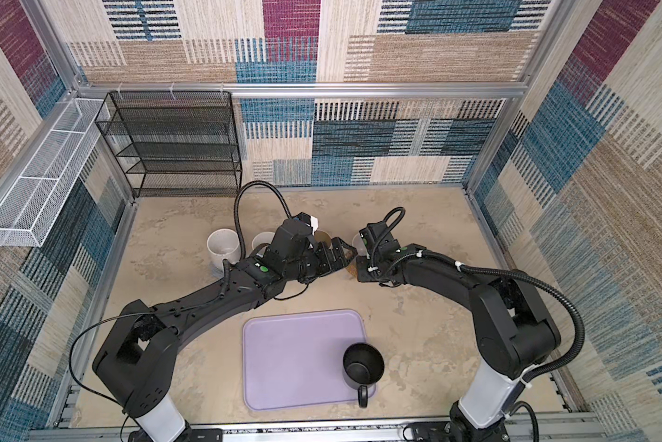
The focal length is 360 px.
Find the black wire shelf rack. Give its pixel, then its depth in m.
(165, 143), 1.115 m
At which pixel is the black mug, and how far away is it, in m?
(363, 364), 0.838 m
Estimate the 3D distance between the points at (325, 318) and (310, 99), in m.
0.606
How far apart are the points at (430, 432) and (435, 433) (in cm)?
1.1
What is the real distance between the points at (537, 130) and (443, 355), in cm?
63.0
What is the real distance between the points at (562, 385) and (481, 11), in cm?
91.9
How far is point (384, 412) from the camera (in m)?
0.795
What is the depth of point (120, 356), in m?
0.473
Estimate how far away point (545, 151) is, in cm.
90.7
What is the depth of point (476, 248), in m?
1.072
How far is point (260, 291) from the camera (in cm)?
60.8
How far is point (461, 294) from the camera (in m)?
0.560
